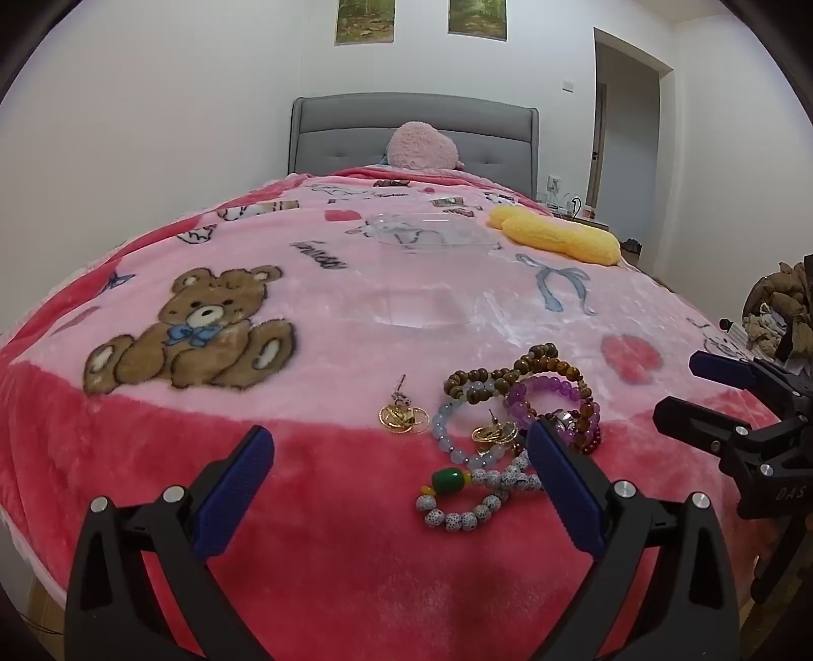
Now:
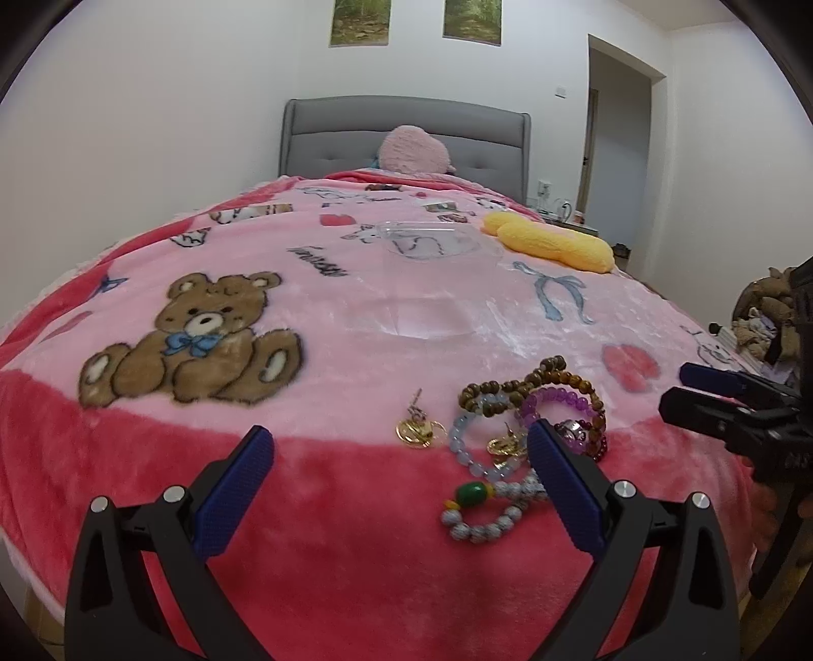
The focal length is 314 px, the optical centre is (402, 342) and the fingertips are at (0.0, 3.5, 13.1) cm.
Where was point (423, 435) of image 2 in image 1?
[405, 420]
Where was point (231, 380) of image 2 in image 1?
[225, 367]
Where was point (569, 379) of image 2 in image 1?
[557, 366]
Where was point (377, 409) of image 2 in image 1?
[364, 395]
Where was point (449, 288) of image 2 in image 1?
[447, 280]
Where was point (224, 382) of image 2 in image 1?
[219, 369]
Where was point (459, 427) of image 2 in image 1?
[443, 414]
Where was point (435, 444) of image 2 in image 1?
[417, 430]
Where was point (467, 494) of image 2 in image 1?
[443, 480]
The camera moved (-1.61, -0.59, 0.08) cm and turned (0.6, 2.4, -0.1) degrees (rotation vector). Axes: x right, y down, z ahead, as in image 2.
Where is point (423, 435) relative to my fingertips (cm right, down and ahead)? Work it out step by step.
Match in image 1: (405, 420)
Lens distortion: small
Without the rotation = (405, 420) rotated by (-0.6, -2.4, 0.1) degrees = (392, 424)
Parallax in x = 392 - 423 = -31 px
Pixels from centre = 392 - 402 = -10 px
Depth = (focal length * move right - pixels from centre * move ahead) / parallax = (314 * (-1.61) - (-10) * 0.08) / (-31) = (-505.54 - (-0.8)) / (-31) = -504.74 / (-31) = 16.3 cm
Right of the camera ~ 1.1 cm
Down from the camera ~ 5.0 cm
From the fingertips = (right, down, depth) - fingertips = (1.1, 5.0, 16.3) - (0.0, 3.5, 13.1) = (1.1, 1.5, 3.2) cm
Between the fingers? no
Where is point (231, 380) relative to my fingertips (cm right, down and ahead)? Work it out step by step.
Match in image 1: (225, 367)
Lens distortion: too large to triangulate
Depth ~ 19.1 cm
Right of the camera ~ -11.8 cm
Down from the camera ~ 2.6 cm
From the fingertips = (right, down, depth) - fingertips = (-11.8, 2.6, 19.1) - (0.0, 3.5, 13.1) = (-11.8, -0.9, 6.0) cm
Between the fingers? no
